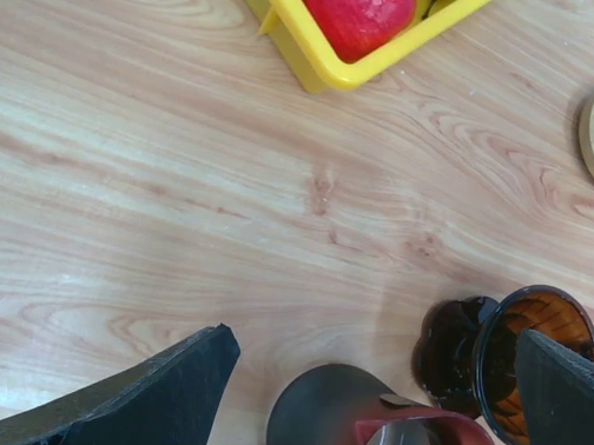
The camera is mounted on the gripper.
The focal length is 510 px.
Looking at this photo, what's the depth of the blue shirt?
can't see any blue shirt
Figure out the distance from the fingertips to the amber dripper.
22.5 cm
